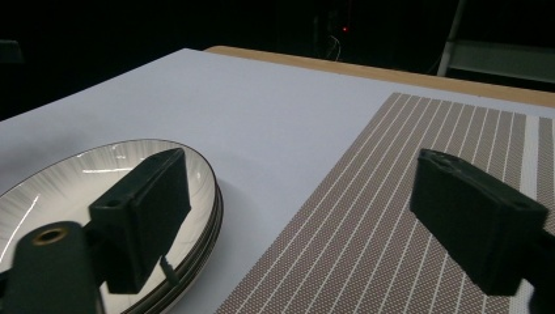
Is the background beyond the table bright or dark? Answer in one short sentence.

The background beyond the table is very dark.

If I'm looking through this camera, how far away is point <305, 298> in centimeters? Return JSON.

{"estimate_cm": 18.7}

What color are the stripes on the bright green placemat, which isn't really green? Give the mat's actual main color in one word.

Brown

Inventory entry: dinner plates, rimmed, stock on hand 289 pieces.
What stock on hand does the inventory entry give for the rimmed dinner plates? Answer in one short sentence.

The entry gives a stock of 289 pieces.

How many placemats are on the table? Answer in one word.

One

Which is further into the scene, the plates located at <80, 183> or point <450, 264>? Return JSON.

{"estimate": "plates located at <80, 183>"}

